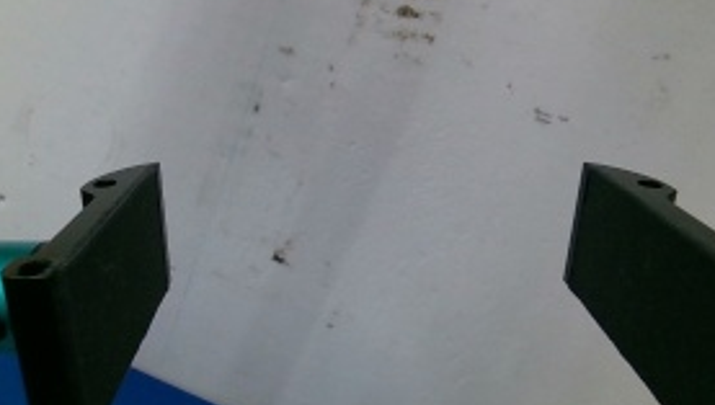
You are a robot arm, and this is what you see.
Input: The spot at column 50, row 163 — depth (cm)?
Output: 28.4 cm
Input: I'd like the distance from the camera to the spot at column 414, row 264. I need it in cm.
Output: 28.0 cm
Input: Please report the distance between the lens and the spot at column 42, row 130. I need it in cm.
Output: 28.3 cm
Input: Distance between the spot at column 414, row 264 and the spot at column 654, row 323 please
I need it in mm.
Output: 192 mm
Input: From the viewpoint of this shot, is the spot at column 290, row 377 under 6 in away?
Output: No
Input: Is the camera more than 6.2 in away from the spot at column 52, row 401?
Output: No
